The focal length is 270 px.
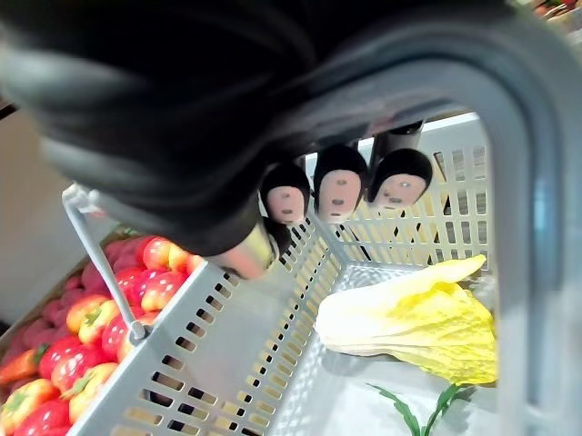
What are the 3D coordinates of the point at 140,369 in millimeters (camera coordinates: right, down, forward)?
(-99, 98, 190)

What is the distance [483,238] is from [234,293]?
0.229 meters

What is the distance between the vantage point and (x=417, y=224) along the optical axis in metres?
0.272

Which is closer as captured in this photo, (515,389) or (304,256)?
(515,389)

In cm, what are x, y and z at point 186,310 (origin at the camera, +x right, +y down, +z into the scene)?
(-7.6, 6.4, 21.7)

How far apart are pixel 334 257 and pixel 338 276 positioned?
0.085 ft

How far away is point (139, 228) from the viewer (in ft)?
0.230

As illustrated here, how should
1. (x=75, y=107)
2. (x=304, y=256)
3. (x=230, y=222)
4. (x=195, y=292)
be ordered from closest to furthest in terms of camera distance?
(x=75, y=107) < (x=230, y=222) < (x=195, y=292) < (x=304, y=256)

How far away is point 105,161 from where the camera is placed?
0.173 feet

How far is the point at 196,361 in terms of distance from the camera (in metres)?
0.223

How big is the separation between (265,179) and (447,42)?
2.40 inches

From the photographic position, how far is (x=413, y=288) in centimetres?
23.9

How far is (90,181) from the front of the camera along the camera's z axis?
5.7cm

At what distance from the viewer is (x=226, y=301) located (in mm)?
245

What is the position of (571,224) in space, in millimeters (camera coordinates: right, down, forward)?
(47, -1, 44)

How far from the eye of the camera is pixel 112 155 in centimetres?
5.2

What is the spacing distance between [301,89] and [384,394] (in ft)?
0.909

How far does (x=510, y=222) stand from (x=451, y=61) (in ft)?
0.103

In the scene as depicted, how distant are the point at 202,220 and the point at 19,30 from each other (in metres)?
0.045

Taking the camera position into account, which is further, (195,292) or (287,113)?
(195,292)

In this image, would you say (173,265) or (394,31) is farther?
(173,265)

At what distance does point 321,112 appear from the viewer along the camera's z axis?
0.061 metres

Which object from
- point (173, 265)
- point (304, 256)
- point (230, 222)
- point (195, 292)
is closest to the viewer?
point (230, 222)
